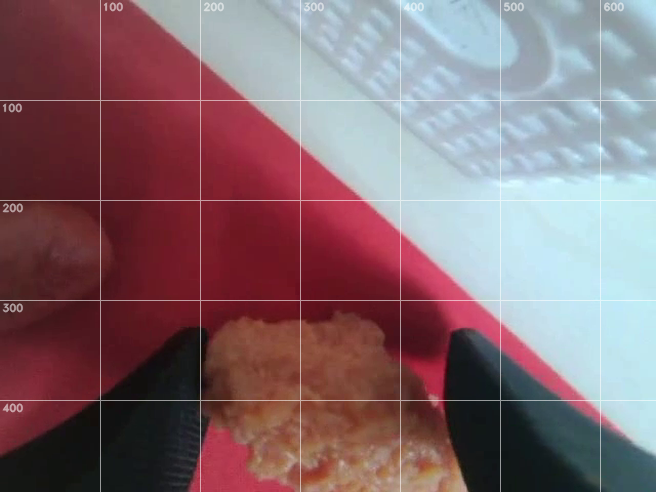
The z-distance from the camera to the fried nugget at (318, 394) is 10.6 centimetres.
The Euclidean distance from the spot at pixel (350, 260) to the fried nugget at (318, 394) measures 3.3 centimetres.
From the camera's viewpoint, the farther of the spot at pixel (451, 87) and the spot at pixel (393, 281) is the spot at pixel (393, 281).
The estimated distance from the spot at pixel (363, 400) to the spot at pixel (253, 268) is 4.0 centimetres.
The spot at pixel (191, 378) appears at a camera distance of 10.3 centimetres.
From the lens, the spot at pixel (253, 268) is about 12.3 centimetres away.
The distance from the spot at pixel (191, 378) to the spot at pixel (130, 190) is 4.6 centimetres.
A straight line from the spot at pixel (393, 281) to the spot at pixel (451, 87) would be 4.8 centimetres long.
